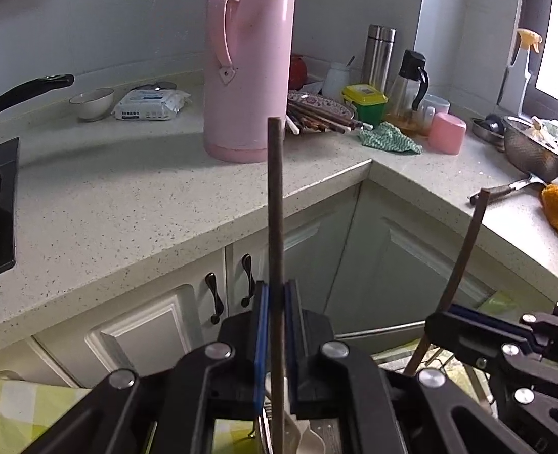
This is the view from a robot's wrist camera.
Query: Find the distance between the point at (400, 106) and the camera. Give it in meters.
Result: Roughly 0.592 m from the viewpoint.
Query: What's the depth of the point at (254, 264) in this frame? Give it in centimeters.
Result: 50.6 cm or so.
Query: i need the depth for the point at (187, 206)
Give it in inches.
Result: The point at (187, 206) sits about 14.9 in away.
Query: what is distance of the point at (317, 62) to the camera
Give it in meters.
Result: 0.795 m or so.
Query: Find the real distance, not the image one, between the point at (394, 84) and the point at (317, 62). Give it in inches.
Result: That's roughly 11.7 in.
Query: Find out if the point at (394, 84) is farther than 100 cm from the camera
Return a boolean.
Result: False
